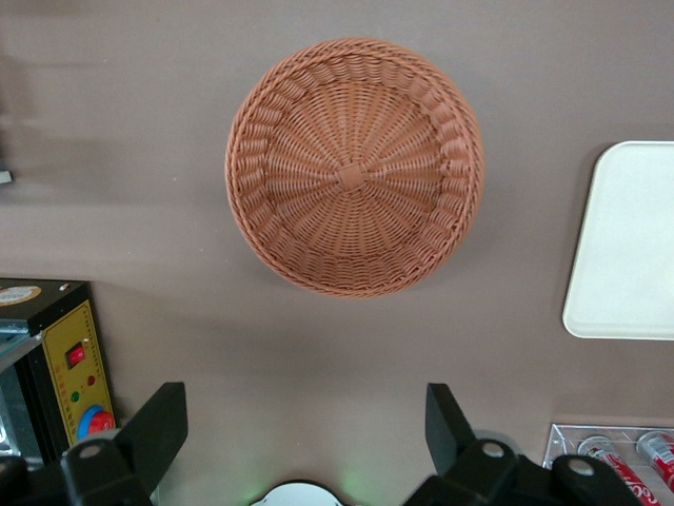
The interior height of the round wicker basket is 0.04 meters.
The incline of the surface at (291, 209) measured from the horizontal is 3°.
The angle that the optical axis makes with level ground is 71°.
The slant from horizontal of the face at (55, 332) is 89°.
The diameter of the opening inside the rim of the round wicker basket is 0.28 meters.
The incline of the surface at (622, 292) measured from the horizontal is 0°.
